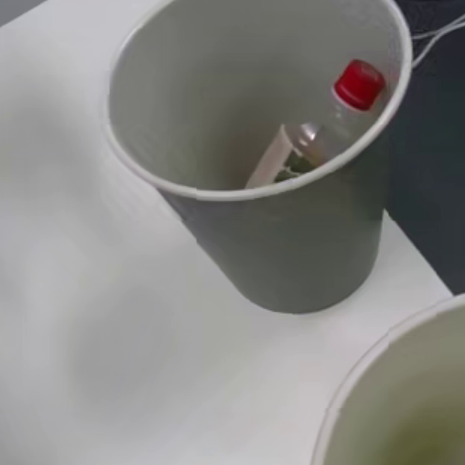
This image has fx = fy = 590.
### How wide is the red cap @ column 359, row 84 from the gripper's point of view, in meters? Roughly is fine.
Maybe 0.03m.

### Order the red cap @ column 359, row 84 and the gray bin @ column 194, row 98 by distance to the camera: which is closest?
That's the red cap.

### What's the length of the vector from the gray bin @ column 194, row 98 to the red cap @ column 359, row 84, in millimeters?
Around 147mm.

